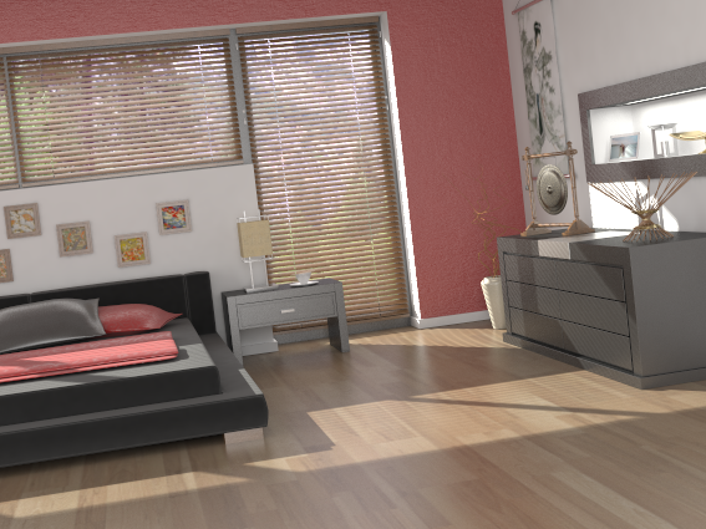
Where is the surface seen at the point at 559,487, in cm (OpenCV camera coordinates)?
(64, 69, 346)

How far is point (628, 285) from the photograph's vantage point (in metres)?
4.76

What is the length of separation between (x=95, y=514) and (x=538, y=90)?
4219mm

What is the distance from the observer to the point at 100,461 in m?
4.51

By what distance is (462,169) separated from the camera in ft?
24.1

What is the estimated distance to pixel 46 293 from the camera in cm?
656

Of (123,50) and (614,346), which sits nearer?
(614,346)

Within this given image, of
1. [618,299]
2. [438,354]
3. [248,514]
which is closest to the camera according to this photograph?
[248,514]

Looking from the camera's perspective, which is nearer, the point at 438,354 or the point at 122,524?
the point at 122,524

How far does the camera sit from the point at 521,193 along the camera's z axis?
7434 mm

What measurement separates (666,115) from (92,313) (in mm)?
3319

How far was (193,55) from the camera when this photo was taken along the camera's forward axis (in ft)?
23.6

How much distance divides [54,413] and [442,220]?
345cm

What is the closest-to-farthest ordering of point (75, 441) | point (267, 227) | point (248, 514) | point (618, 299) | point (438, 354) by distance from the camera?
point (248, 514), point (75, 441), point (618, 299), point (438, 354), point (267, 227)

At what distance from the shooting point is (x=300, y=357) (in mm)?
6657

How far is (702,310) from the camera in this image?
478 centimetres

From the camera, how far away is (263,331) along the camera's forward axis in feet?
23.0

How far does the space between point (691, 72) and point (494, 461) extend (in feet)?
7.35

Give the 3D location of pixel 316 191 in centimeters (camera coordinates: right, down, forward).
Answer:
(-24, -49, 733)

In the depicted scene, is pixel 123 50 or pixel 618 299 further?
pixel 123 50

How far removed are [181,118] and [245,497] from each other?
388cm

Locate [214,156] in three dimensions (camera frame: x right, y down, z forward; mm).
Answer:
(-902, -707, 7167)

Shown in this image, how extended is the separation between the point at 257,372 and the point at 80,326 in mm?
1019
